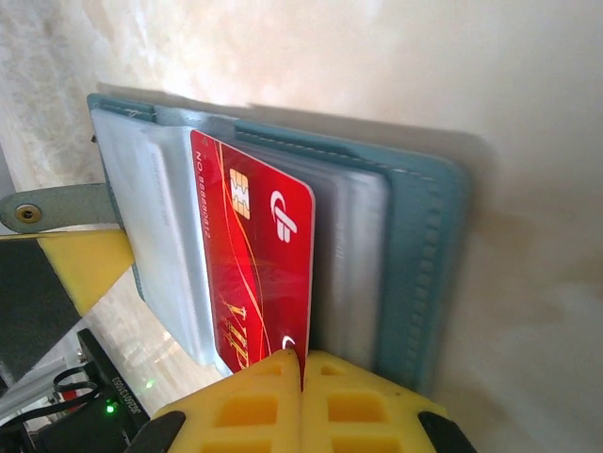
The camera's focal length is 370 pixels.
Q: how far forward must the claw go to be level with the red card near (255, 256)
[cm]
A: 1.5 centimetres
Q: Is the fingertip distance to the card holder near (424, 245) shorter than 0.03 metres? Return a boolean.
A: false
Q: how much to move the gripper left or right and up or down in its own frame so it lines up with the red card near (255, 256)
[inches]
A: left by 0.5 inches, then up by 1.0 inches
